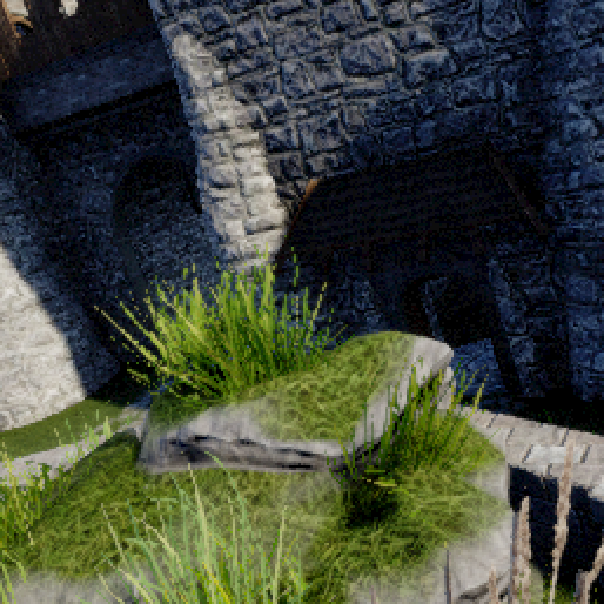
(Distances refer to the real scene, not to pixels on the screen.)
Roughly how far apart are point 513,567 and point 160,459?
3.02 m

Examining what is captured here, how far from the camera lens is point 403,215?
1453 cm

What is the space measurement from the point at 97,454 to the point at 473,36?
33.4 ft

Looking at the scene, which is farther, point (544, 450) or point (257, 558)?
point (544, 450)

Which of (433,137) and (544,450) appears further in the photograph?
(433,137)

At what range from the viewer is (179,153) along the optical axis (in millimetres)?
22513

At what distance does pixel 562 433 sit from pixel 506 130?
9.79 m

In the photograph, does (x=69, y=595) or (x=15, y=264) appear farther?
(x=15, y=264)

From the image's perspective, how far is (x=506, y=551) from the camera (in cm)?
391

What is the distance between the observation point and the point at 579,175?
12225 millimetres

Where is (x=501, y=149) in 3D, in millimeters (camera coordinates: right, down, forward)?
(3776, -2870, 13513)

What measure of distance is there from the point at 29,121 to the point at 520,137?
17.3m

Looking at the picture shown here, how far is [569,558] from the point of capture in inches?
177

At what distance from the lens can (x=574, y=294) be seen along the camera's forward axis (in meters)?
13.6

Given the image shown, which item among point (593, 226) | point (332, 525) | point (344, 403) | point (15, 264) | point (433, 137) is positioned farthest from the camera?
point (15, 264)

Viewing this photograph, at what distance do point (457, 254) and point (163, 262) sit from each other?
1403 cm

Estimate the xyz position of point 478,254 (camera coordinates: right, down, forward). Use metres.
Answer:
(3.24, -0.87, 13.40)

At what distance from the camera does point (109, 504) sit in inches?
186

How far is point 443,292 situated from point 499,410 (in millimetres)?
7416

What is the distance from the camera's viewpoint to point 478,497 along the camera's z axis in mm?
4169

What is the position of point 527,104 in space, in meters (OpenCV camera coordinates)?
(4.11, -3.58, 12.85)

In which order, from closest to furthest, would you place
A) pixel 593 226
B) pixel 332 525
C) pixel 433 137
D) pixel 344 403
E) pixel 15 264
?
pixel 332 525 → pixel 344 403 → pixel 593 226 → pixel 433 137 → pixel 15 264

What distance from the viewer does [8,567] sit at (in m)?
4.69
